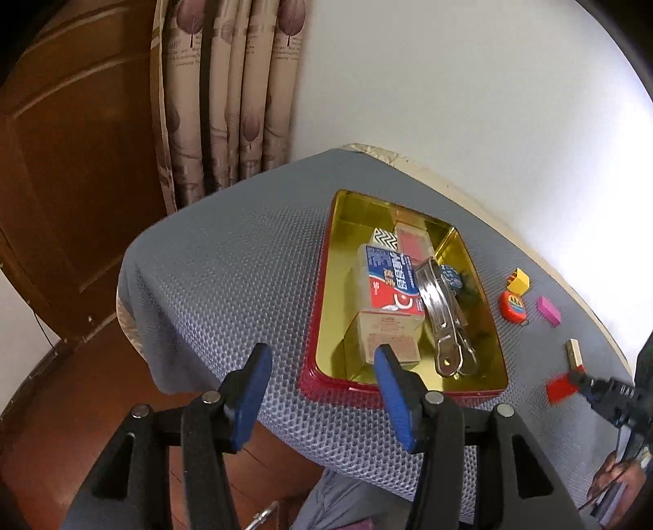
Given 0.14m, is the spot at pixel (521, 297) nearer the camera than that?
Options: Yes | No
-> No
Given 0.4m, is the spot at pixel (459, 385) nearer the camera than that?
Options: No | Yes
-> Yes
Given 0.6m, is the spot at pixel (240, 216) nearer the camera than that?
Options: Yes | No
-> Yes
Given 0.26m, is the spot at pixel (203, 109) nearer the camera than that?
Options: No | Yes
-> No
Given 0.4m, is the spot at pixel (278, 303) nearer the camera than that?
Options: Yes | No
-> Yes
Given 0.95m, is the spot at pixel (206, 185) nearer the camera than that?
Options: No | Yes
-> Yes
